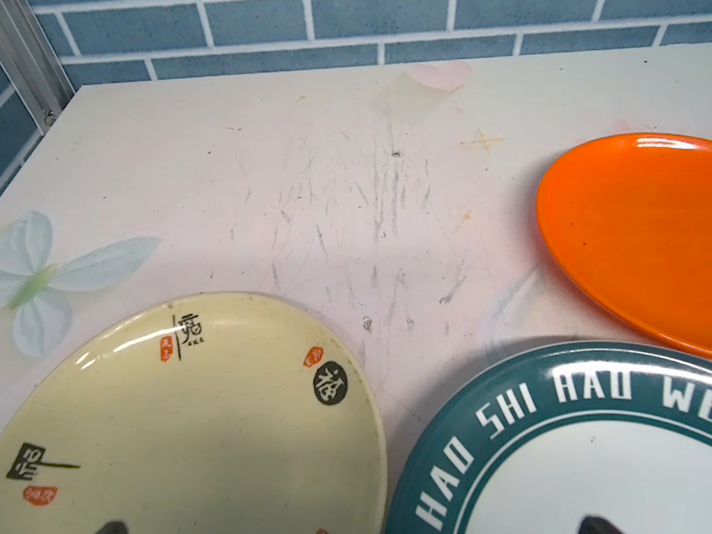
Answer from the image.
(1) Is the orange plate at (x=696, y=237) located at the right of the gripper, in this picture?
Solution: Yep.
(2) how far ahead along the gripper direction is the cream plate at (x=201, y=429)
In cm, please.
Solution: 8.1 centimetres.
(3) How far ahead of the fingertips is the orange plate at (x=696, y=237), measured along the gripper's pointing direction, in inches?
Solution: 6.3 inches.
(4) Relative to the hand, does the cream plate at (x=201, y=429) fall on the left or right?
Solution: Left.
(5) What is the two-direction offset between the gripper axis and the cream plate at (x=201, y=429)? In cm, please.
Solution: Left: 6.5 centimetres and down: 5.6 centimetres.
